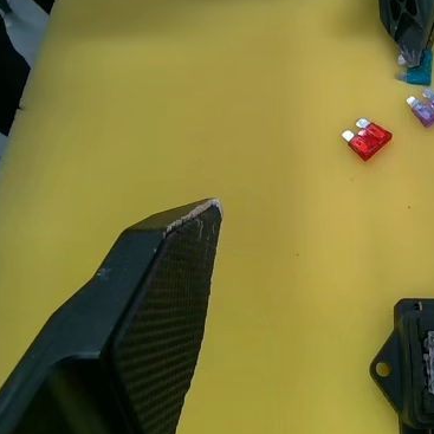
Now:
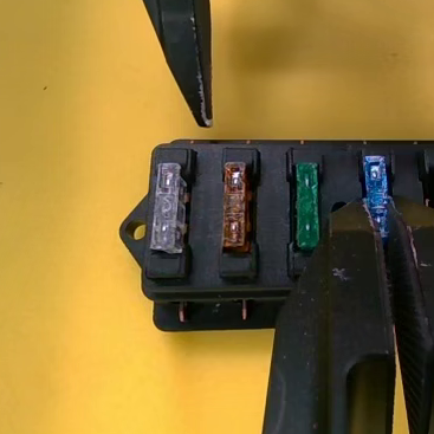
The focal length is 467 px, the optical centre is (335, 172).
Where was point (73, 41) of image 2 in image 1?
[312, 219]
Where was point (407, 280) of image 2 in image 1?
on the gripper
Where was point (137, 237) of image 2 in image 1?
[381, 373]
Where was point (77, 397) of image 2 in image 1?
out of view
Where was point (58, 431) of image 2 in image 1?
out of view
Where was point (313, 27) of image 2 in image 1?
out of view
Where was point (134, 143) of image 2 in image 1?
[363, 298]
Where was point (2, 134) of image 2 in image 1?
[271, 290]
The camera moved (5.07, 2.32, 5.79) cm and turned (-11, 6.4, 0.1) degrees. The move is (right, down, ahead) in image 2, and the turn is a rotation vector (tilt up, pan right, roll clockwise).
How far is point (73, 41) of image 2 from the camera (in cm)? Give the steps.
Same point in image 1: (312, 219)
Lens distortion: small
With the camera's turn undone = (312, 219) rotated by (11, -6.4, -0.1) degrees = (259, 129)
Parallax in x = 259 - 73 = 186 px
Pixels from centre = 259 - 335 = -76 px
Depth = (focal length × move right - pixels from centre × move ahead) / parallax = (467 × 5.07 - (-76) × 5.79) / 186 = (2367.69 - (-440.04)) / 186 = 2807.73 / 186 = 15.1 cm
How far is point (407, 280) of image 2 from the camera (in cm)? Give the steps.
Same point in image 1: it moves with the camera, so can't triangulate
Depth by eye ≈ 7.0 cm
